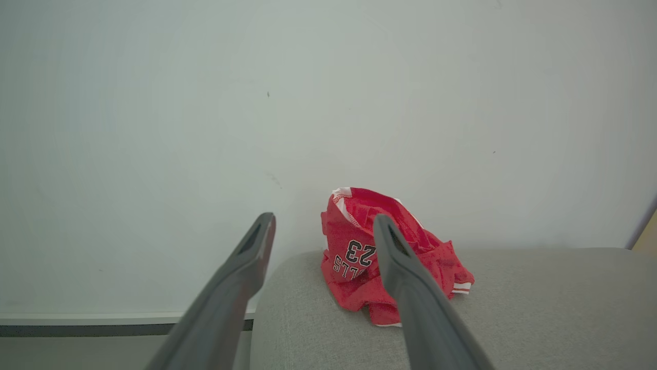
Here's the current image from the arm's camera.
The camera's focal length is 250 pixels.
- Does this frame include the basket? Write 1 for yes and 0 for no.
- 0
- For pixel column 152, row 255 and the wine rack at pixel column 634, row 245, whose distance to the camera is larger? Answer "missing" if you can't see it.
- missing
